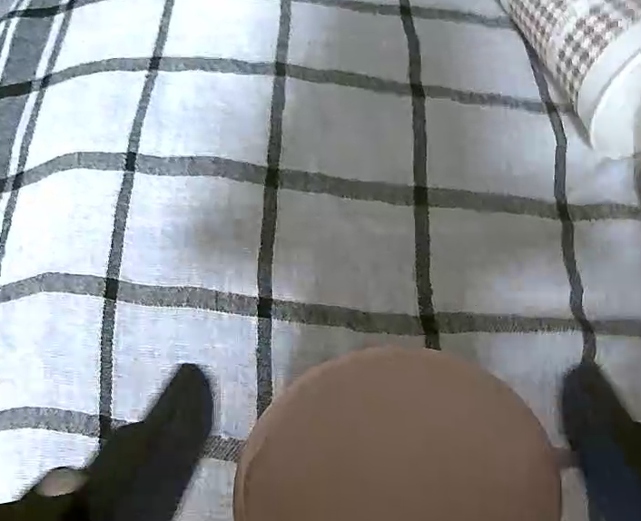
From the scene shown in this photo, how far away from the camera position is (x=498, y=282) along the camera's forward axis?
207mm

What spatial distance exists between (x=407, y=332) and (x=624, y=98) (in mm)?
120

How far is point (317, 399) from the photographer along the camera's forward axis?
0.308 ft

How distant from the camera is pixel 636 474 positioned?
0.232ft

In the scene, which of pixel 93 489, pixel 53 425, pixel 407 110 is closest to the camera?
pixel 93 489

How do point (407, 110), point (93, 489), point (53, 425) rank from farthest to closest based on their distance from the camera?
point (407, 110), point (53, 425), point (93, 489)

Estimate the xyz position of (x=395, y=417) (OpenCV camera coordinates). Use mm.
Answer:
(12, 27, 92)

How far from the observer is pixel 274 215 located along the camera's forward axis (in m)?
0.219

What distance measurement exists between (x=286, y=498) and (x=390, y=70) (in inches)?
7.95

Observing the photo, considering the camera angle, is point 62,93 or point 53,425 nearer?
point 53,425

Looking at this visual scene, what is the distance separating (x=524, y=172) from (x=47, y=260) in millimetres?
204

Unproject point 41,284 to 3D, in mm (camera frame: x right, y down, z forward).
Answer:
(-116, 11, 211)

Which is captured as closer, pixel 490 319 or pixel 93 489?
pixel 93 489

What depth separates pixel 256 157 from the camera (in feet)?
0.745

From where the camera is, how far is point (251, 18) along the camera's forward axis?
10.01 inches

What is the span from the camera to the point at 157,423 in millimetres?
90

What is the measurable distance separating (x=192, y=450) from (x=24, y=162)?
0.625ft

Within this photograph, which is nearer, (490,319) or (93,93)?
(490,319)

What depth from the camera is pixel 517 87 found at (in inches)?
9.34

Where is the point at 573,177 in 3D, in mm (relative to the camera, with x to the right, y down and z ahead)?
(109, -35, 221)

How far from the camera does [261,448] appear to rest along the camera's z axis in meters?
0.091

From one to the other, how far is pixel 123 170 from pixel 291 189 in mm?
74

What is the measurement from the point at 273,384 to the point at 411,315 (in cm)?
5.6
